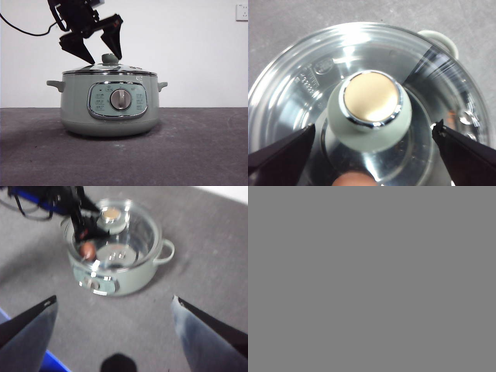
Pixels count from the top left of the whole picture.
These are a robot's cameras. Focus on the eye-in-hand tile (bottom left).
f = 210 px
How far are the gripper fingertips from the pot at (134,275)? around 341mm
